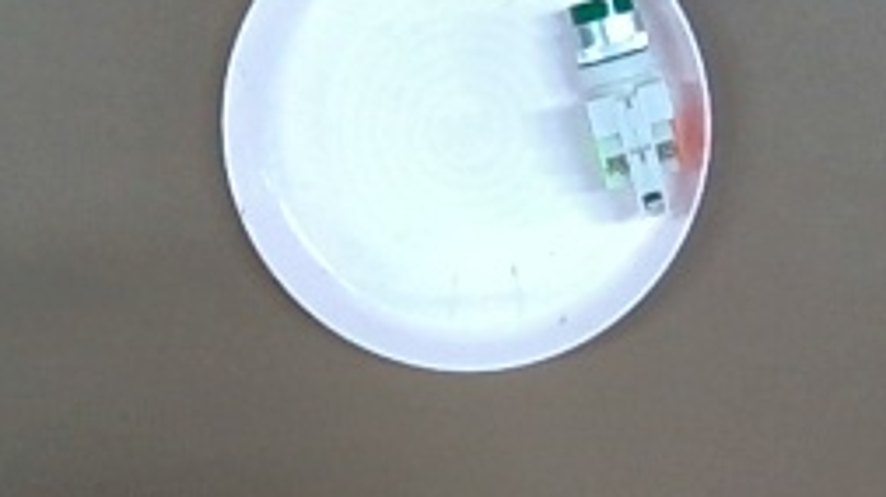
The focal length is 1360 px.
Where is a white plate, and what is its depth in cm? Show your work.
Position in the image: (421, 201)
Endpoints: (225, 124), (709, 124)
Apparent span = 709 - 225 = 484 px
Physical span ≈ 18.4 cm
Depth = focal length · physical span / apparent span = 1360 · 18.4 / 484 = 51.7 cm
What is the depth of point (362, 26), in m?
0.520
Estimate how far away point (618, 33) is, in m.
0.489
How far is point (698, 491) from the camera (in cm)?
56.2
